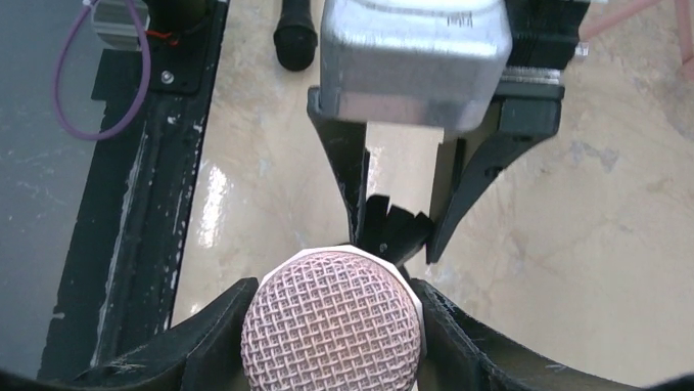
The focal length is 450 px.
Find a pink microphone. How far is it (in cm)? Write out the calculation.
Position in the image: (332, 337)
Edge pixels: (251, 306), (415, 378)
Apparent span = √((415 − 251)² + (378 − 306)²) = 179 px
Real span ≈ 4.6 cm
Distance from the camera = focal length × real span / apparent span = 450 × 4.6 / 179 = 11.6 cm
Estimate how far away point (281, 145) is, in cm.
49.1
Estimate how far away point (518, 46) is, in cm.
10.6
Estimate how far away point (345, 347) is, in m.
0.110
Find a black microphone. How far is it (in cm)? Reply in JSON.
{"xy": [296, 40], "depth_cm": 47.5}
